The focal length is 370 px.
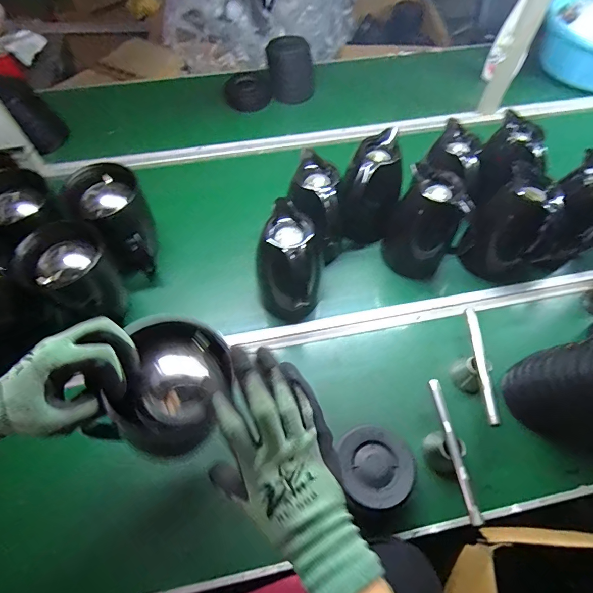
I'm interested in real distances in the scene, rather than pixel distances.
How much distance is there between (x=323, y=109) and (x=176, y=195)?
1.753 ft

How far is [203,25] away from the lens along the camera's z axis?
1511 millimetres

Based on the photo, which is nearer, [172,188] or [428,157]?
[428,157]

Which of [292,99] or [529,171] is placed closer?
[529,171]

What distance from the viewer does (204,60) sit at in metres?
1.468

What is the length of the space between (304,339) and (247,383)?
0.406 meters

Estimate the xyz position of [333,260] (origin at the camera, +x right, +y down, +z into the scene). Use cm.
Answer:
(7.9, -7.7, 80.4)

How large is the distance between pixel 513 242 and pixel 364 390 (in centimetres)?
40.0

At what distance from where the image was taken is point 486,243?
0.750 metres

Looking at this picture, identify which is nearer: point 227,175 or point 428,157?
point 428,157

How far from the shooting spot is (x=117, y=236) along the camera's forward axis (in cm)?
66.0

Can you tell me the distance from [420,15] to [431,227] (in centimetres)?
150.9

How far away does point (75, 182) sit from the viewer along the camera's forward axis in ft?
2.239

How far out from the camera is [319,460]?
0.319 m

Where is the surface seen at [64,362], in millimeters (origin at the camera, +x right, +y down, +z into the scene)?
(-206, 59, 332)

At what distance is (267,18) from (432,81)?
83.9 cm

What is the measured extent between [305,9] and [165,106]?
677 millimetres

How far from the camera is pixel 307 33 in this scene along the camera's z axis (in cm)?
134.6

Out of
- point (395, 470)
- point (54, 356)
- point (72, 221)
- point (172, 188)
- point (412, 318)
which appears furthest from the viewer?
point (172, 188)

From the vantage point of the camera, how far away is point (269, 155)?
98.1 centimetres

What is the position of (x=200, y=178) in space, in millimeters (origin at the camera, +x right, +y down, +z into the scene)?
(-242, -299, 944)

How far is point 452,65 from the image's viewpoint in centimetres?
116.5

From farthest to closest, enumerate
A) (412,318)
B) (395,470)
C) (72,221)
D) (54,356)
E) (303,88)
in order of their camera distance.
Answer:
(303,88) > (412,318) > (72,221) > (395,470) > (54,356)
